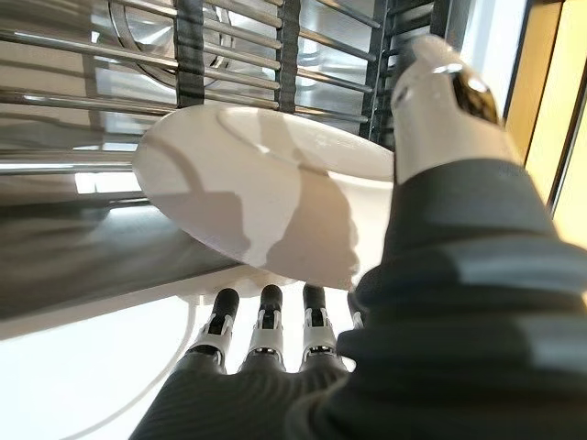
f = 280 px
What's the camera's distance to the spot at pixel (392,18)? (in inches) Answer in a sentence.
Along the camera's viewing axis, the spot at pixel (392,18) is 10.6 inches out.

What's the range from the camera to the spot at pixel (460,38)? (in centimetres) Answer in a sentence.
The distance between the lens and the spot at pixel (460,38) is 25.0 centimetres.

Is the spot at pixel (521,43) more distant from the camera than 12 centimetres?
Yes.

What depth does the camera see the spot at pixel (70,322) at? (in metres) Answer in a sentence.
Looking through the camera, the spot at pixel (70,322) is about 0.107 metres away.

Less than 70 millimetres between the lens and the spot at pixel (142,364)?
No.

